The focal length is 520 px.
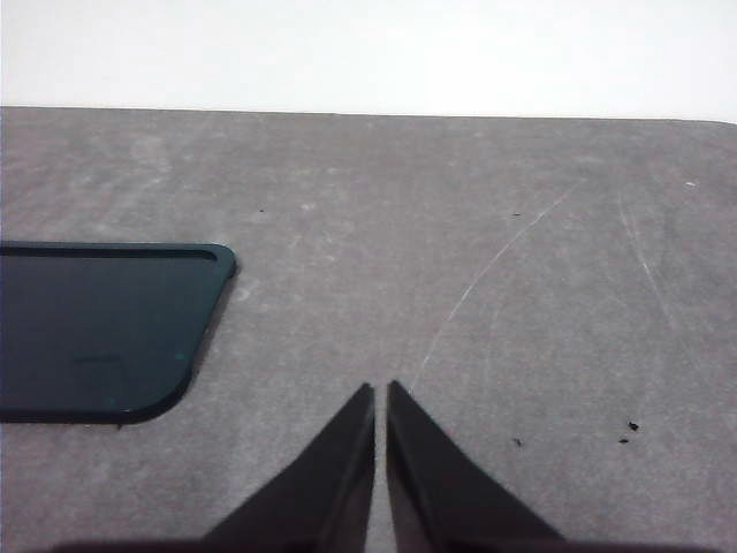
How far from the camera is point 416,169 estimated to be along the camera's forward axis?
1.766ft

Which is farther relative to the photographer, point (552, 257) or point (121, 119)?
point (121, 119)

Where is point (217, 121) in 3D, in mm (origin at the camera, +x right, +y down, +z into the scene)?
(-201, -193, 653)

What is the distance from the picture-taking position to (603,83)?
0.658 m

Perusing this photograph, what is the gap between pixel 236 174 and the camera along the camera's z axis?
0.516m

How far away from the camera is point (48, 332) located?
12.12 inches

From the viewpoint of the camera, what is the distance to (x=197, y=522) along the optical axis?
8.51 inches

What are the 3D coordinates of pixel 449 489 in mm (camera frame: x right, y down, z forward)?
(11, 32, 77)

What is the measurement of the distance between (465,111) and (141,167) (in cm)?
39.9

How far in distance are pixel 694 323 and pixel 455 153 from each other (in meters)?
0.318

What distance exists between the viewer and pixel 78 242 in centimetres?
40.1

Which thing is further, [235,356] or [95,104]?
[95,104]

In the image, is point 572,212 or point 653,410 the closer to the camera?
point 653,410

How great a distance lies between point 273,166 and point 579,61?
1.320ft

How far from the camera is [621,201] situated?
1.590ft

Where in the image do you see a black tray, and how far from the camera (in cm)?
(99, 335), 30.7 cm

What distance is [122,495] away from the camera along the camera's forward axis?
0.225 m

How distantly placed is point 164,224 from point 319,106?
0.322 metres
